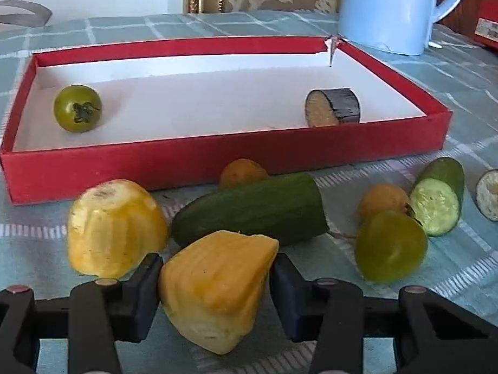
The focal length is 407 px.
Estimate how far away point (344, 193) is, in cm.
24.1
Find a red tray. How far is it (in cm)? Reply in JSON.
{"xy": [221, 152], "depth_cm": 22.3}
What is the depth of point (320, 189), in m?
0.244
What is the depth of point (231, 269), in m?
0.127
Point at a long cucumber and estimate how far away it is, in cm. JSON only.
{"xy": [253, 208], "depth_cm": 18.0}
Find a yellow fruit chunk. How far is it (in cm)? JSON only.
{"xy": [221, 266], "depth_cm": 12.8}
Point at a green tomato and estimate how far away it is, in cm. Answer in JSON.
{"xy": [77, 108], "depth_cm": 25.9}
